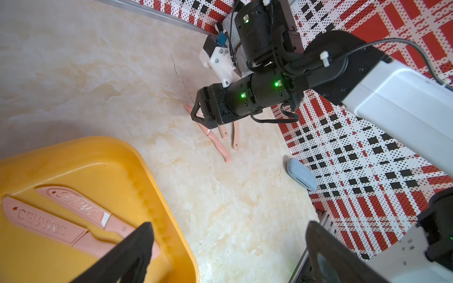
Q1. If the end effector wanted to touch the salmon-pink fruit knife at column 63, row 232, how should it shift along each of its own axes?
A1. Shift 201mm to the left, 94mm down and 63mm forward.

